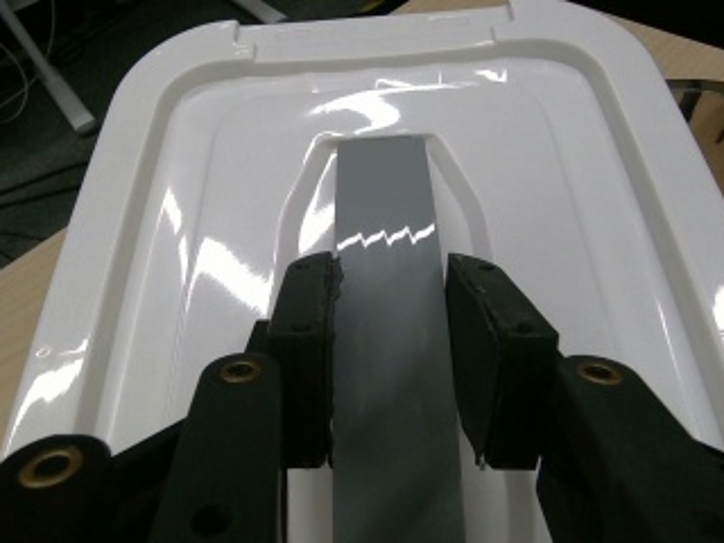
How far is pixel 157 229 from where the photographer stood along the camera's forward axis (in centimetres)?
18.1

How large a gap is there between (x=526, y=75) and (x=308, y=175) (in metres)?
0.101

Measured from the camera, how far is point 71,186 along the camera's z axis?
4.606 ft

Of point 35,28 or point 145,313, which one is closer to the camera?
point 145,313

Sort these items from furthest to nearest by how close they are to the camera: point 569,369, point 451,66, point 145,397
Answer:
1. point 451,66
2. point 145,397
3. point 569,369

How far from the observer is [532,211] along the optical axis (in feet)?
0.574

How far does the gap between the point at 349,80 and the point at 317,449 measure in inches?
6.73

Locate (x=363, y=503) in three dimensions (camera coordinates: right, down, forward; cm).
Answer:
(0.0, 4.1, 8.6)

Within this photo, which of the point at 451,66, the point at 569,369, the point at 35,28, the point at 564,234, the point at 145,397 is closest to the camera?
the point at 569,369

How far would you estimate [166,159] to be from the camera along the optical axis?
0.645 feet

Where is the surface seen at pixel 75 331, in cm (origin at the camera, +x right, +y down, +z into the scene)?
(-8.8, 1.8, 14.8)

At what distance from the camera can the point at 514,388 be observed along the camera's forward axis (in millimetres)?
76

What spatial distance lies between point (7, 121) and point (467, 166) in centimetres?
196.2

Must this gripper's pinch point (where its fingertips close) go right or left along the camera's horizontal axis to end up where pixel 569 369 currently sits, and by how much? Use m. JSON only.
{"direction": "right", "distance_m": 0.023}

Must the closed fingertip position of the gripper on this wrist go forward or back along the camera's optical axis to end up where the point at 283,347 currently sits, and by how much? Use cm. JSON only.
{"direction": "back", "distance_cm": 3.8}

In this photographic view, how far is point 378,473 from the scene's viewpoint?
0.088m

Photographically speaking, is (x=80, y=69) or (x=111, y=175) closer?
(x=111, y=175)

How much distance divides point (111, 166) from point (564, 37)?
189mm

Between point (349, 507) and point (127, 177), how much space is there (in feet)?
0.491

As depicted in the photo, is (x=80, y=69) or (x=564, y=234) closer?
(x=564, y=234)

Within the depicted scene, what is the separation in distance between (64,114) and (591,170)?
5.977 ft

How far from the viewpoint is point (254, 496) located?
0.049 m

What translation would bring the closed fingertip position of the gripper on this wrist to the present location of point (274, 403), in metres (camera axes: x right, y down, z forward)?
(-0.018, 0.010, -0.050)

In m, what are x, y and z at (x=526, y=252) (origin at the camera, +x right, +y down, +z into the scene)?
(0.055, -0.006, 0.167)

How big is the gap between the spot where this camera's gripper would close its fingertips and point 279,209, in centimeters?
8.4

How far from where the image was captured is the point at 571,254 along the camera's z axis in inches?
6.56

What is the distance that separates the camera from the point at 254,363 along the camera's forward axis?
72 millimetres
